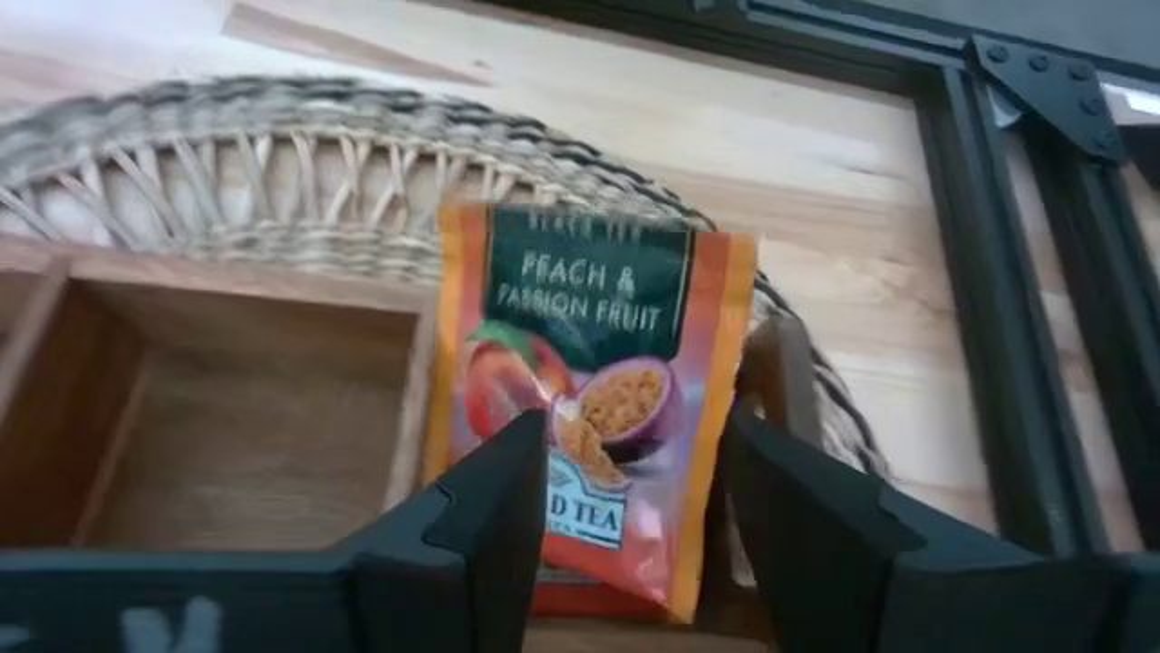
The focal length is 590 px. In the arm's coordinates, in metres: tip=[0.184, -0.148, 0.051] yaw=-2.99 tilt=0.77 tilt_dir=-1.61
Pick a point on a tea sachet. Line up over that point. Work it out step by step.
Tea sachet: at (589, 409)
Going straight down, the gripper lands at: (623, 443)
Error right in the image ≈ -0.007 m
Error up in the image ≈ 0.007 m
Image right, in the arm's axes = (cos(yaw), sin(yaw)) = (cos(-2.99), sin(-2.99)) = (-0.989, -0.151)
Image up, in the arm's axes = (-sin(yaw), cos(yaw)) = (0.151, -0.989)
Move = error right × image right + error up × image up = -0.007 × (-0.989, -0.151) + 0.007 × (0.151, -0.989) = (0.008, -0.006) m
Target = tip + move = (0.184, -0.148) + (0.008, -0.006) = (0.192, -0.154) m
Distance to move = √(0.008² + (-0.006)²) = 0.010 m
Lined up before moving (within 0.02 m)? 0.010 < 0.02, so yes
